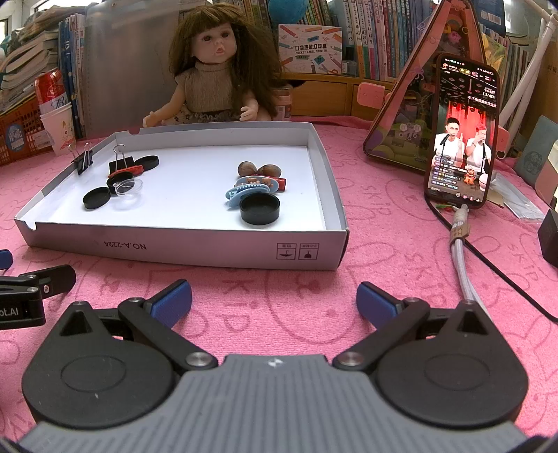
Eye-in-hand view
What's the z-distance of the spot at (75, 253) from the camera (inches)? roughly 6.8 in
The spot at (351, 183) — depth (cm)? roughly 27.1 cm
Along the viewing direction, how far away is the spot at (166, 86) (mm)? roughly 408 mm
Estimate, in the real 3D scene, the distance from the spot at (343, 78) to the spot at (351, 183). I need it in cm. roughly 26.4 cm
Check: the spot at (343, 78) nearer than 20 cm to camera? nope
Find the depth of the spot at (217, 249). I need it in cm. roughly 16.1 cm
